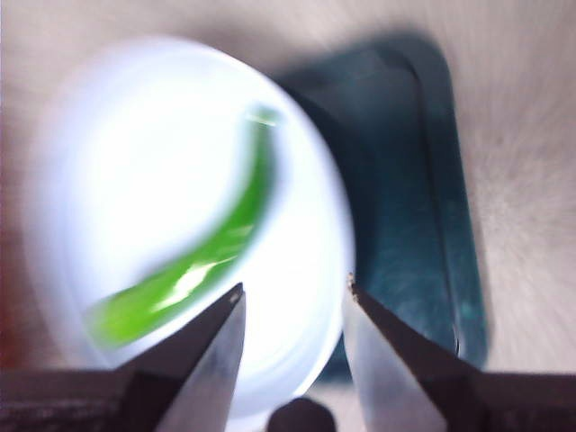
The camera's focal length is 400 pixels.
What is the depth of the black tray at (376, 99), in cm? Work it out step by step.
Actual size: about 15.1 cm
Edge pixels: (351, 49), (479, 365)
Size in pixels = sqrt((479 - 351)^2 + (365 - 49)^2) = 341 px
Distance from the camera = focal length * actual size / size in pixels = 400 * 15.1 / 341 = 17.7 cm
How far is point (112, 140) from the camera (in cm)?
23.8
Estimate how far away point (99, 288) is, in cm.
25.8
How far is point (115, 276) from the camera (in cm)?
25.9
